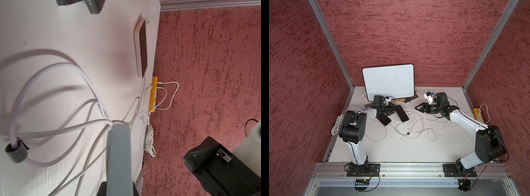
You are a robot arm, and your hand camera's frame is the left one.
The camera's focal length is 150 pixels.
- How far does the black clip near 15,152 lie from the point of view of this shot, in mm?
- ~109 mm.
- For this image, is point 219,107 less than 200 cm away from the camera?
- Yep.
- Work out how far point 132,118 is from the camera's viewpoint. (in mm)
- ~482 mm.
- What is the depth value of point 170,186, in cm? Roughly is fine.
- ~80 cm.
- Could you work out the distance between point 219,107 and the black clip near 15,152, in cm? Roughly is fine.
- ~76 cm.
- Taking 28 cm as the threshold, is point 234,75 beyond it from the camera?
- Yep.
